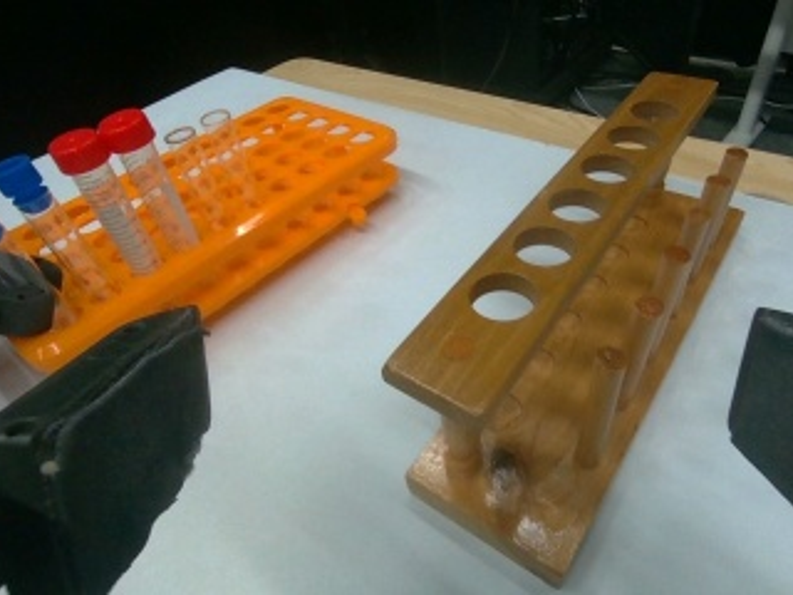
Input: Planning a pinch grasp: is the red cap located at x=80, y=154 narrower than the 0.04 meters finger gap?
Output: yep
